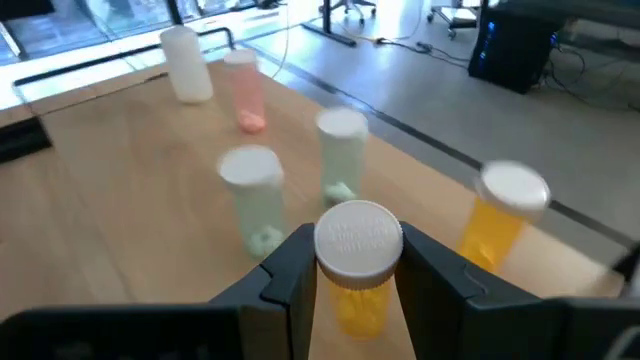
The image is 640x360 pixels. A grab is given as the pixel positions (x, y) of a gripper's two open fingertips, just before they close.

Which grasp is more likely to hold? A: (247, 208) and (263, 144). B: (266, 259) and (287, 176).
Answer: B

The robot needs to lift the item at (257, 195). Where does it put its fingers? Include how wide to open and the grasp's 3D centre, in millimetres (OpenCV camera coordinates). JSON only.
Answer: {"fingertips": [[208, 221], [305, 202]], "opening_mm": 49, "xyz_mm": [-34, 16, 162]}

